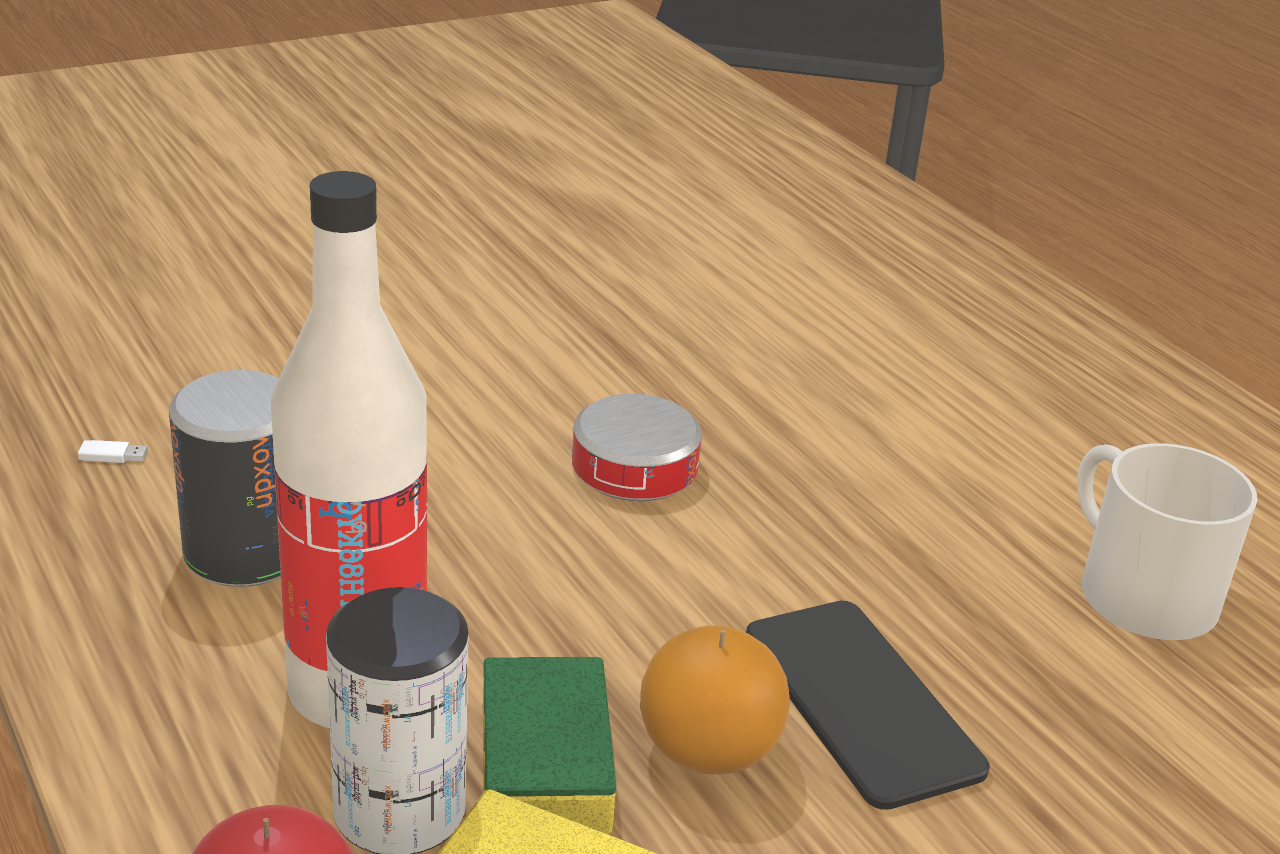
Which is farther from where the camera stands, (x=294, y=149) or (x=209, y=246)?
(x=294, y=149)

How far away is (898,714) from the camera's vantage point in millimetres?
927

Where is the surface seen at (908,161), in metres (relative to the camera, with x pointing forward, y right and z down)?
(2.533, 0.405, -0.400)

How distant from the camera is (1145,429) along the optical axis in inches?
47.85

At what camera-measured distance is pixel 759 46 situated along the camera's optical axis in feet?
8.148

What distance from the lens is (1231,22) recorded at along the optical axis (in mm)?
4202

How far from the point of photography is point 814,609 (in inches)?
39.39

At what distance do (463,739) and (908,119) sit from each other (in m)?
1.861

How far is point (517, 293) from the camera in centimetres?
132.3

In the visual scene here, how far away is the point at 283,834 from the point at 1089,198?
9.079ft

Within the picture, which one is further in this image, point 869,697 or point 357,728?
point 869,697

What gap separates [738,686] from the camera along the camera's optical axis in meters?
0.851

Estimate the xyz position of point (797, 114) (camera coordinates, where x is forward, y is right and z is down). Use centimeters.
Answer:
(167.8, 15.7, -31.2)

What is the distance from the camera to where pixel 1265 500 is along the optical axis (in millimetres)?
1148

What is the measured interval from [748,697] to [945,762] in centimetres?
12.5

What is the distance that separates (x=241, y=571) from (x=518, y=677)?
0.198m

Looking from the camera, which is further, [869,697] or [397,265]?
[397,265]
